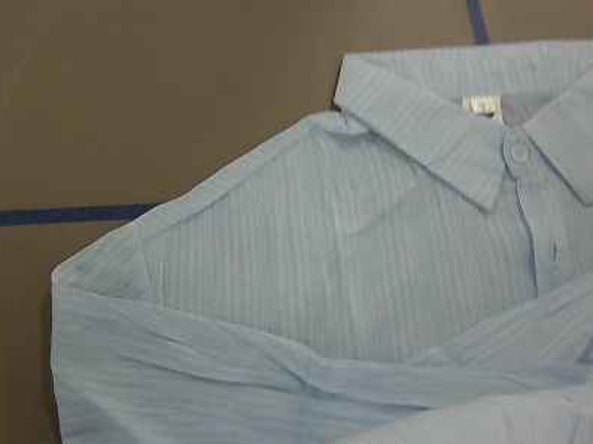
How far into the scene is pixel (237, 149), counting from the camera? [cm]
45.1
Please determine how far apart pixel (70, 176) and pixel (237, 149) are. [cm]
10.9
Between pixel (315, 221) and pixel (534, 11), which is at greater depth?
pixel (534, 11)
What's the depth to pixel (70, 176)? [cm]
43.3
Please tell me the depth of pixel (541, 195) as seen from the camera. [cm]
45.3
Please report the distance between the lens and pixel (458, 20). [cm]
50.4
